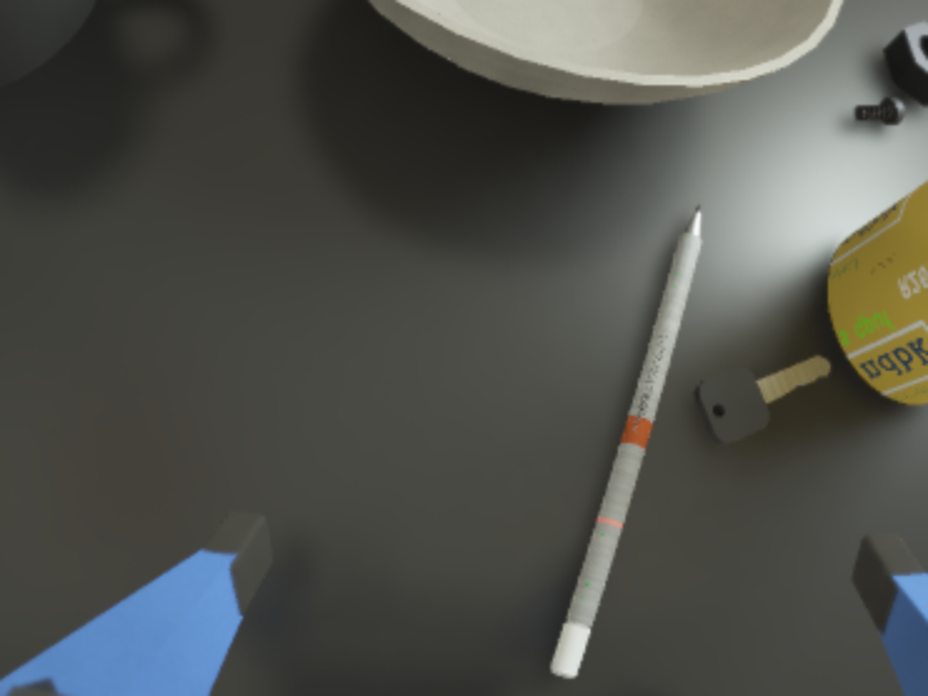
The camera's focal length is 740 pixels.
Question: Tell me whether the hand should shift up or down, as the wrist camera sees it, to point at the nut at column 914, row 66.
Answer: up

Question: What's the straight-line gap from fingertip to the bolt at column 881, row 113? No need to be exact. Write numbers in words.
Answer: twenty-three centimetres

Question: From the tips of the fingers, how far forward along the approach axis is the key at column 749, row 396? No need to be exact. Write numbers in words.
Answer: ten centimetres

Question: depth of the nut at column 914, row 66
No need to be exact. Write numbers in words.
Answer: twenty-seven centimetres

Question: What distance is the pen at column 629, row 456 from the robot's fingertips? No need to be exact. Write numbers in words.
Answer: eight centimetres

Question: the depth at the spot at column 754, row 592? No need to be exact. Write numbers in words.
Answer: twenty centimetres

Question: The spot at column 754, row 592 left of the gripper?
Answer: no

